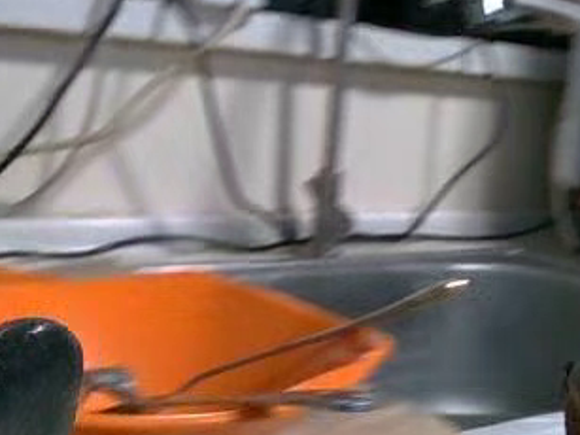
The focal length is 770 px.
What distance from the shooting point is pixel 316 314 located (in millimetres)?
355

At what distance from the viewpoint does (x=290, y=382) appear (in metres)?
0.329

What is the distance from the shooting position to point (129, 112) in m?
0.728

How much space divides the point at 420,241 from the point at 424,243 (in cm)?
1.1

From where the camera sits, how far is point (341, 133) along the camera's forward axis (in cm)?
78.4

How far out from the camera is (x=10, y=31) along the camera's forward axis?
65.6 cm

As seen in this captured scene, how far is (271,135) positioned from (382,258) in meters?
0.174

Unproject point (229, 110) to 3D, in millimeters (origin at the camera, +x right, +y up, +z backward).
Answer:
(-62, 105, -787)

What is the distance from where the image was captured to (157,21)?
2.336 ft

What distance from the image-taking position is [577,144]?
90.1 cm

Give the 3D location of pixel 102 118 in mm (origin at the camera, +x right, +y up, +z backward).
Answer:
(-174, 89, -713)

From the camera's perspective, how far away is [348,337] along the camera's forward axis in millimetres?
328

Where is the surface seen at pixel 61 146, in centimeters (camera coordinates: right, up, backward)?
(-20.8, 6.2, -69.4)

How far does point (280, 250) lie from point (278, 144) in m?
0.114

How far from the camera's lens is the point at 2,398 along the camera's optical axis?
0.246 feet

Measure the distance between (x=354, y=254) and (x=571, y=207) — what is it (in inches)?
10.82

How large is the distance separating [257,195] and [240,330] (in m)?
0.461

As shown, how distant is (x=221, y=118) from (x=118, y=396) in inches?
20.13
